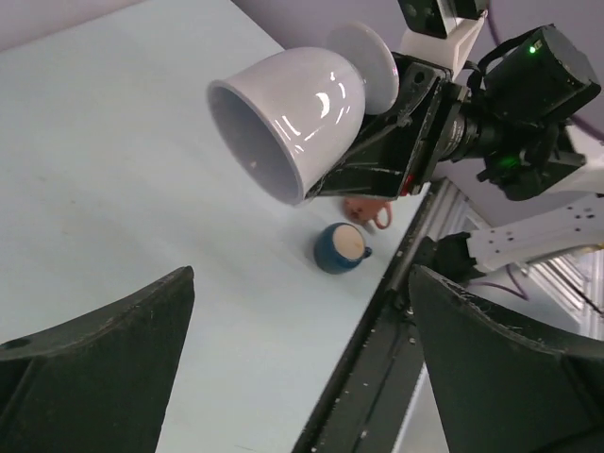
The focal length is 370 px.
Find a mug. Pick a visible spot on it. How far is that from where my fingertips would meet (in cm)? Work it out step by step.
Where the fingertips would meet: at (300, 273), depth ≈ 14.9 cm
Mug: at (341, 249), depth ≈ 60.9 cm
Ahead = object depth - fingertip depth = 60.9 - 14.9 = 46.0 cm
Right of the fingertips ≈ 6.1 cm
Down from the fingertips ≈ 1.5 cm
Total distance = sqrt(ahead^2 + right^2 + down^2) = sqrt(46.0^2 + 6.1^2 + 1.5^2) = 46.4 cm
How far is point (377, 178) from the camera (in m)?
0.29
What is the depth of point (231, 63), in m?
0.76
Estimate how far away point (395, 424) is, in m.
0.59
